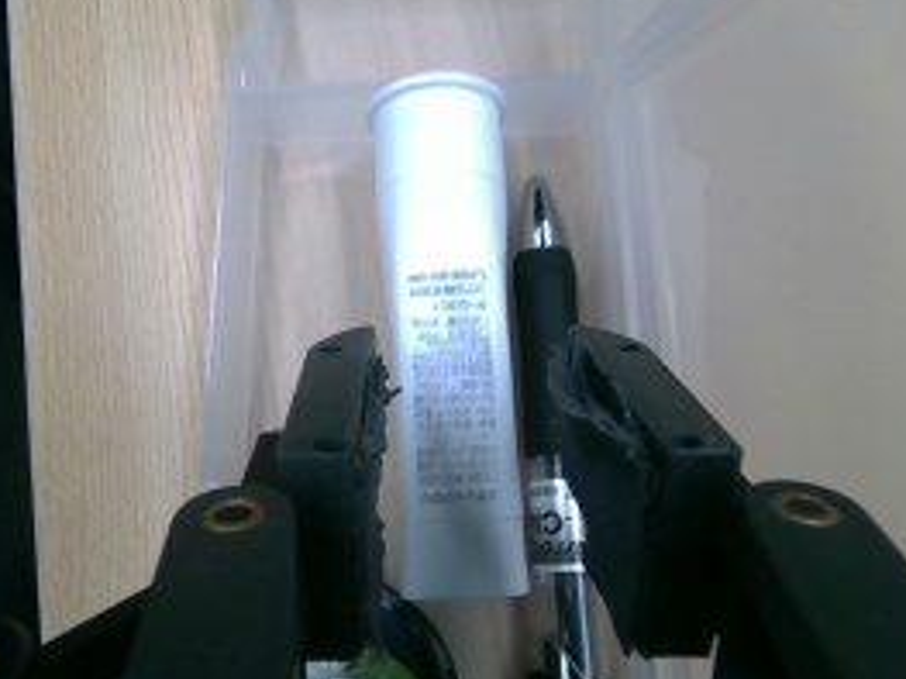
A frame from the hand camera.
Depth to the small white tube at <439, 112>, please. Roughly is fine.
about 13 cm
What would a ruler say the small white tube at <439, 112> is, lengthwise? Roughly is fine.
about 9 cm
